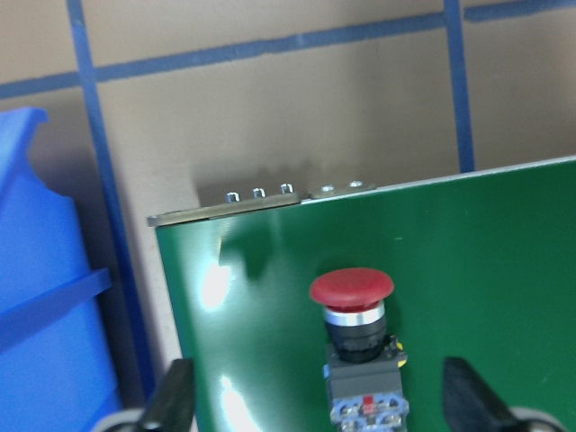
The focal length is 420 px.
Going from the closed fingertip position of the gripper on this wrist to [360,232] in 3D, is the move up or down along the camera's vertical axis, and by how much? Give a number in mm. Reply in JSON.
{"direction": "up", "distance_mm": 50}

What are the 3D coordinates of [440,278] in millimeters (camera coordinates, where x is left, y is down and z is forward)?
(-79, 32, 219)

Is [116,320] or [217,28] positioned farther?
[116,320]

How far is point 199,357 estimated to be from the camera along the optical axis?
0.226 metres

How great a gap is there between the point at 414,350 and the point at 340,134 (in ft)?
0.463

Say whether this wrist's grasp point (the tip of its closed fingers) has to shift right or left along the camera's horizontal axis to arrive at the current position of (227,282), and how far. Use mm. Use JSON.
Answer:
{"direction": "left", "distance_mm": 46}

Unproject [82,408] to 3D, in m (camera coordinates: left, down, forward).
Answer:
(0.124, 0.114, 0.249)

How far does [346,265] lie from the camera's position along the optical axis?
21.9 cm

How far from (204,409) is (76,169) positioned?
0.583ft

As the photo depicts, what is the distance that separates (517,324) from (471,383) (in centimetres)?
11.6

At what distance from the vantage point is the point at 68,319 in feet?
0.811

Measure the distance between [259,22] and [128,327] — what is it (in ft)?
0.743

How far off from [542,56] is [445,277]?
0.167 meters

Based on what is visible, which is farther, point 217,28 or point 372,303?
point 217,28

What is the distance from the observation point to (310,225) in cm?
21.6

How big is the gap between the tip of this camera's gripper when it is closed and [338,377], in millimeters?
58

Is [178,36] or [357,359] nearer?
[357,359]

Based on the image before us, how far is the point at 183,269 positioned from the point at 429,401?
15.1 centimetres

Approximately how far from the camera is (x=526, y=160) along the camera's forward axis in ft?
0.906

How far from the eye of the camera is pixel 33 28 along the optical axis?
0.896 feet

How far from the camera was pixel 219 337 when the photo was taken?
0.736 feet

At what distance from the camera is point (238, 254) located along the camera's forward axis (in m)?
0.218

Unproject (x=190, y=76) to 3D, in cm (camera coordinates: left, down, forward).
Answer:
(6.6, -9.3, 27.5)

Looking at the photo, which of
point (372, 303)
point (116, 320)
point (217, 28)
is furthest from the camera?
point (116, 320)

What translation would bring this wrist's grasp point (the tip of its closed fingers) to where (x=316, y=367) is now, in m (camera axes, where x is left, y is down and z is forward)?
(-0.002, 0.024, 0.065)

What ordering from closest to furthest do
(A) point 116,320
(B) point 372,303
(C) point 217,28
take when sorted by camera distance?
(B) point 372,303 → (C) point 217,28 → (A) point 116,320

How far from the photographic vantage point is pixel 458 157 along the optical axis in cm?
27.7
